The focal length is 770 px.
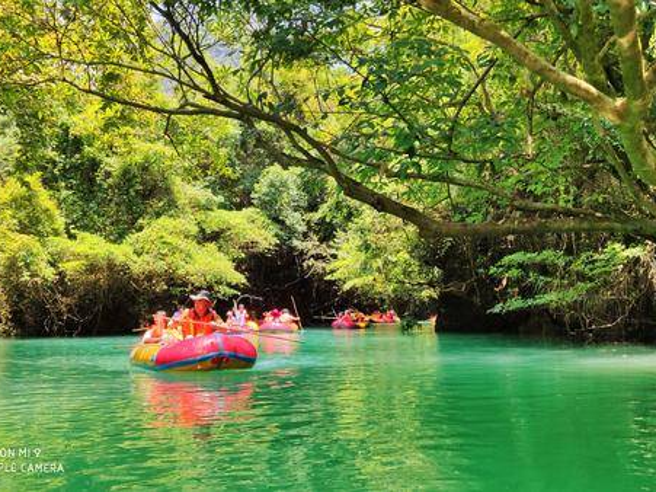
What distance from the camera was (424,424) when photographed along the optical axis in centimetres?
719

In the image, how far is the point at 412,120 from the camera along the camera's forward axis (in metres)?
4.53

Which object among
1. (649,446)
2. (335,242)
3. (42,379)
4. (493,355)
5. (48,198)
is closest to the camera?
(649,446)

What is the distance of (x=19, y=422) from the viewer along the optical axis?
7488 millimetres

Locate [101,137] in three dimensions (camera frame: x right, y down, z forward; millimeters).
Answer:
(-2086, -996, 7049)

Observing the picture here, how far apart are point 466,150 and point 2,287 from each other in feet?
71.7

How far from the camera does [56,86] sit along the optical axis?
6330 mm

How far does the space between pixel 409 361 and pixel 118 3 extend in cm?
982

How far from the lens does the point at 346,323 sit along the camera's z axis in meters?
29.3

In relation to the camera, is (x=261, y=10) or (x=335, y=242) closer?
(x=261, y=10)

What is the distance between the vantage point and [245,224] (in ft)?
87.2

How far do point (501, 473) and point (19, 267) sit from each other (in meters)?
20.4

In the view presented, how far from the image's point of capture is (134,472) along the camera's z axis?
532 cm

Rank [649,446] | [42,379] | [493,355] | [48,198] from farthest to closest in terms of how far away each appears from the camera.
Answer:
[48,198], [493,355], [42,379], [649,446]

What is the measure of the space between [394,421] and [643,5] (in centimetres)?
521

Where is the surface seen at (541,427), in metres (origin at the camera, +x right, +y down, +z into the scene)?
(1.95, 1.65, 7.01)

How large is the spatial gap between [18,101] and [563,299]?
1047 cm

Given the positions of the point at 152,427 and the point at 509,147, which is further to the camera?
the point at 152,427

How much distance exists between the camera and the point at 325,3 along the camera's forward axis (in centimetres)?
434

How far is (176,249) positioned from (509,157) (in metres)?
20.6

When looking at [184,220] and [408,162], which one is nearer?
[408,162]

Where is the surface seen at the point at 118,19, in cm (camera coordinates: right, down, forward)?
(-156, -168, 571)

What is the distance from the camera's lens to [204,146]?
21.5ft
